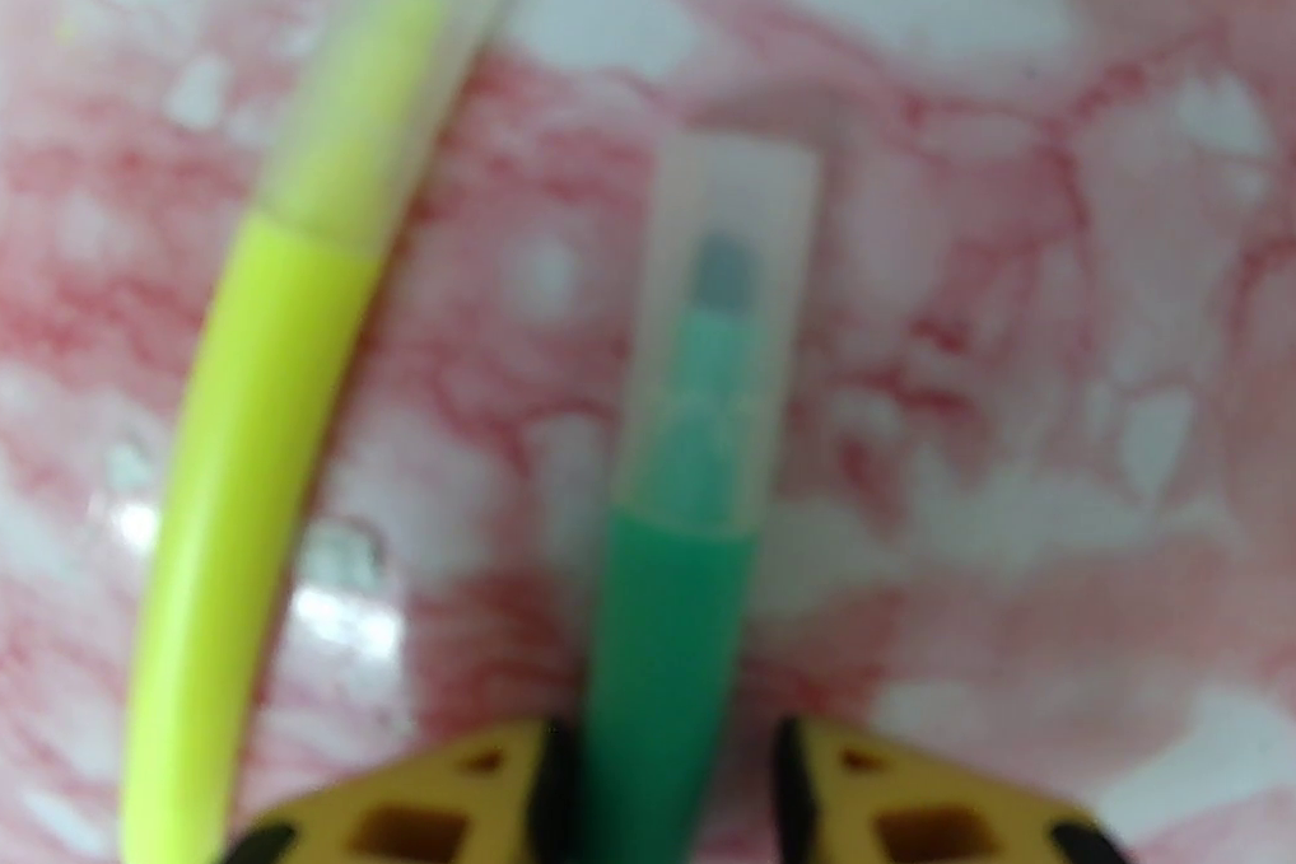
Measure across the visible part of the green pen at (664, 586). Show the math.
Physical span ~ 1.4 cm
Opposite edges: (600, 577), (746, 598)
Apparent span = sqrt((746 - 600)**2 + (598 - 577)**2) = 148 px
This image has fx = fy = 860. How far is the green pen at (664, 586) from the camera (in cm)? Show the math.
Distance from the camera = focal length * physical span / apparent span = 860 * 1.4 / 148 = 8.1 cm
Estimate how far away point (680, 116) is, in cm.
8.4
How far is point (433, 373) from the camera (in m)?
0.086
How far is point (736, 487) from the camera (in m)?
0.077
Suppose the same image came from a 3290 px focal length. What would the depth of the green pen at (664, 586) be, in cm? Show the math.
Distance from the camera = focal length * physical span / apparent span = 3290 * 1.4 / 148 = 31.1 cm
